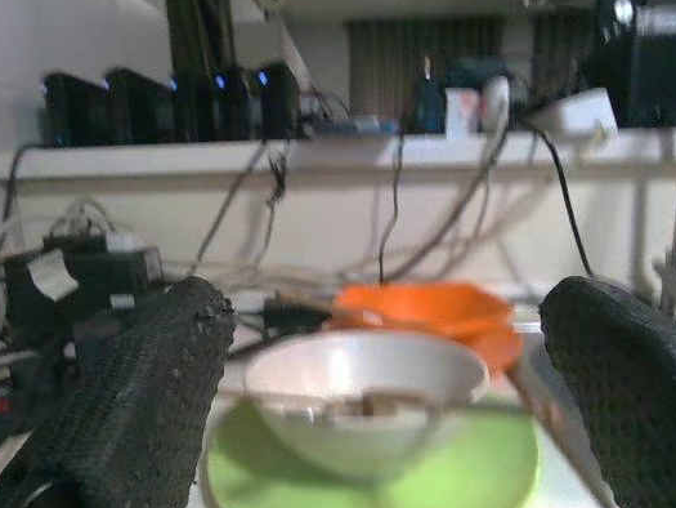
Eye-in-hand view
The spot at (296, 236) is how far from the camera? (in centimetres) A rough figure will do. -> 72 cm
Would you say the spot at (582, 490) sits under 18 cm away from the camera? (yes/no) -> no
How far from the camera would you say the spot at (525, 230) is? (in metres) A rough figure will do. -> 0.71 m
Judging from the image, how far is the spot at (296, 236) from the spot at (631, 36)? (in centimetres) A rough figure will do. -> 56 cm
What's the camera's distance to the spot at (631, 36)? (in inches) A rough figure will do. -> 29 in
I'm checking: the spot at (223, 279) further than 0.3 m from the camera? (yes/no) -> yes
